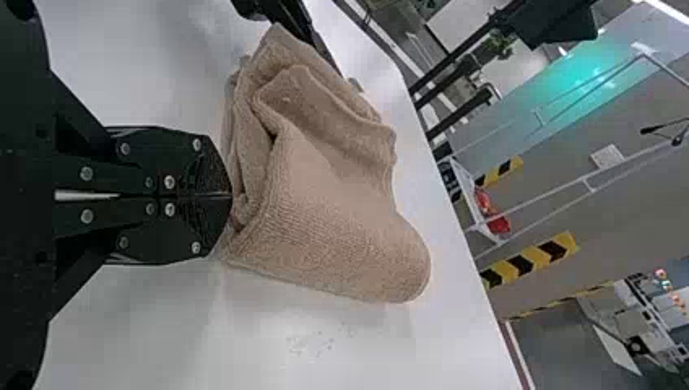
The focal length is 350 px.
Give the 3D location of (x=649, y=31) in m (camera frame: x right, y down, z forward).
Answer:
(1.757, -0.950, 2.057)

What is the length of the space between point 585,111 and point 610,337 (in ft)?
19.039

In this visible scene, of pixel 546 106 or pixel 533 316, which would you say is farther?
pixel 533 316

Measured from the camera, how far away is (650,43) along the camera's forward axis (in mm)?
2027

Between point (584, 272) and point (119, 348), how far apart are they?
2552 millimetres

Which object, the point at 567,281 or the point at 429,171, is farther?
the point at 567,281

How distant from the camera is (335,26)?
0.686m

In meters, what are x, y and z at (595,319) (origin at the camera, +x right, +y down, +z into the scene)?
(4.104, 2.103, 5.836)

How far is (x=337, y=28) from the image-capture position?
2.254ft

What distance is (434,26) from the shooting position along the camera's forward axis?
9.693 meters

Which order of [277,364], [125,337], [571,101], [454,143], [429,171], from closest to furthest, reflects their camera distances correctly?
[125,337]
[277,364]
[429,171]
[571,101]
[454,143]

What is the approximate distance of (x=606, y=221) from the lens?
180.8cm

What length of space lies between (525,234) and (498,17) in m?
1.212

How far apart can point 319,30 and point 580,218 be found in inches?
73.75

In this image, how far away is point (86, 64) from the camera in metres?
0.235

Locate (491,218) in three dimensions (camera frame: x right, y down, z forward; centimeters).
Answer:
(75.8, 13.4, 188.2)

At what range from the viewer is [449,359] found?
1.125ft

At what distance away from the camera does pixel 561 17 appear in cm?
177.6

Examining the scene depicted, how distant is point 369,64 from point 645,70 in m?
2.119

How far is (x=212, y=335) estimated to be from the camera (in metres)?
0.192

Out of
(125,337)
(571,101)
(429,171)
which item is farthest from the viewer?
(571,101)

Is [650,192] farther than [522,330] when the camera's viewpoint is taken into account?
No

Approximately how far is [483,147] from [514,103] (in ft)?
1.275
